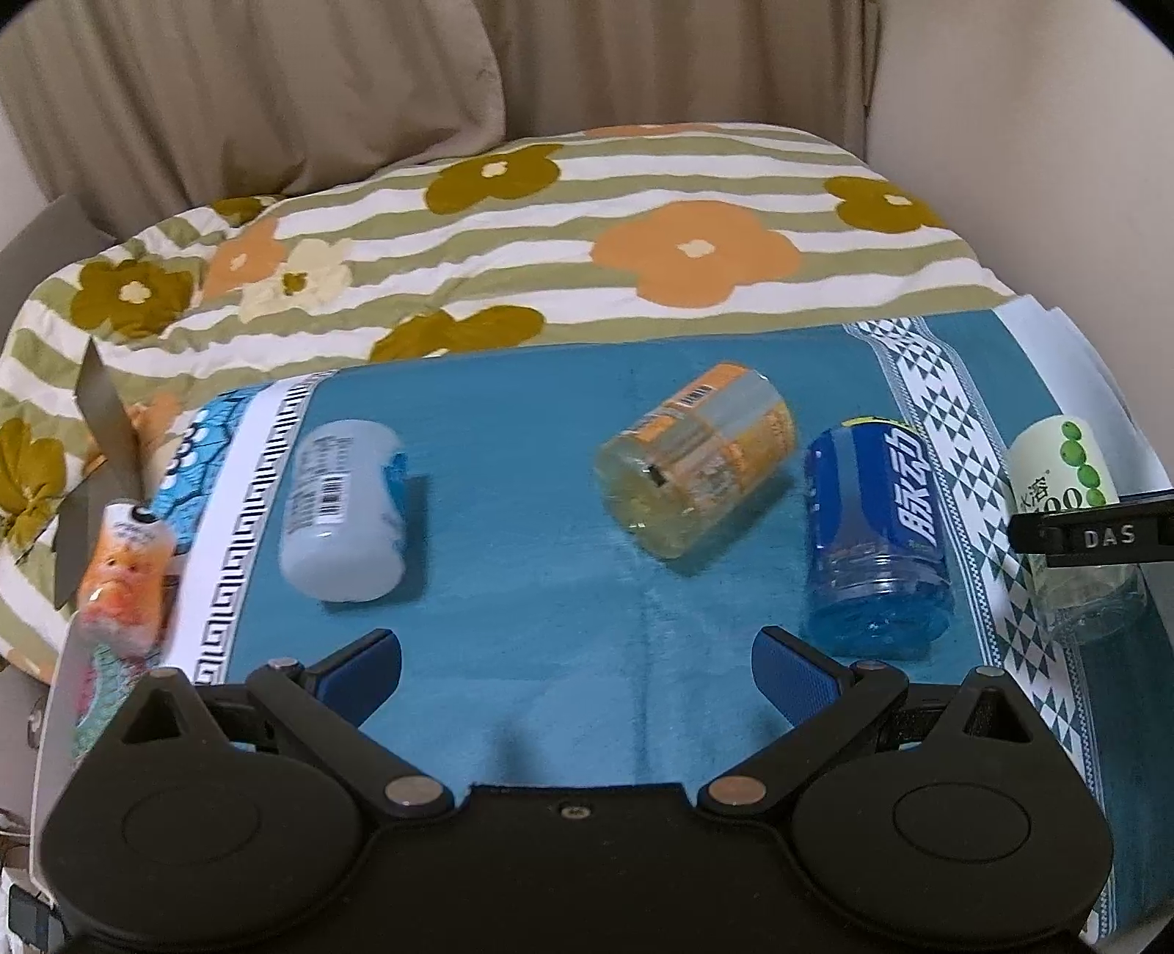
**If a hook dragged the small orange-print cup near <122, 573> horizontally until it reached the nearer side edge of the picture, would it move right or left?**
left

**Which direction, as seen by the camera, would carry the white cup near <345, 507> away from the blue cup near <874, 536> rather than toward it: left or right?**
left

**To give the orange cup near <698, 463> more sideways clearance from the white cup near <345, 507>, which way should the orange cup near <698, 463> be slid in the image, left or right?**
right

**Suppose I rotate this shot 90° counterclockwise to make it portrait. Will the orange cup near <698, 463> sit higher or lower in the frame than the small orange-print cup near <122, 573>?**
higher

